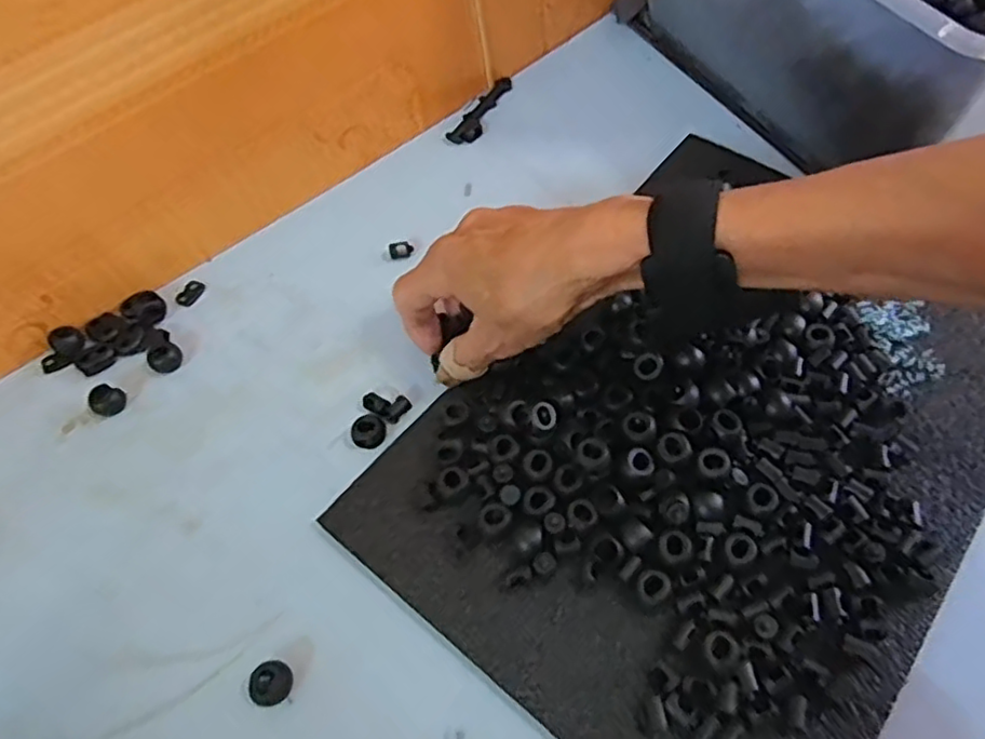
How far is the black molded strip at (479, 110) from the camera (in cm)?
48.5
